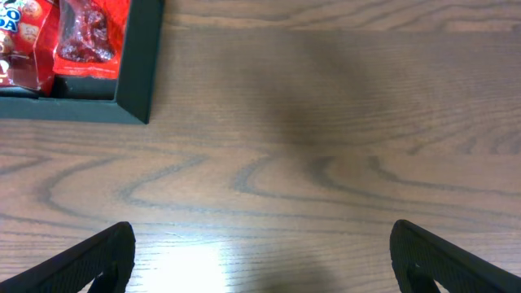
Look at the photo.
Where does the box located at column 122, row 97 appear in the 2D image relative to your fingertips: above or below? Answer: In the 2D image, the box located at column 122, row 97 is above the fingertips.
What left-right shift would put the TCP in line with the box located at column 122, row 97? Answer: 0.139 metres to the left, more or less.
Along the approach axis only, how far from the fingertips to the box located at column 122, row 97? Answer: About 0.190 metres, forward only.
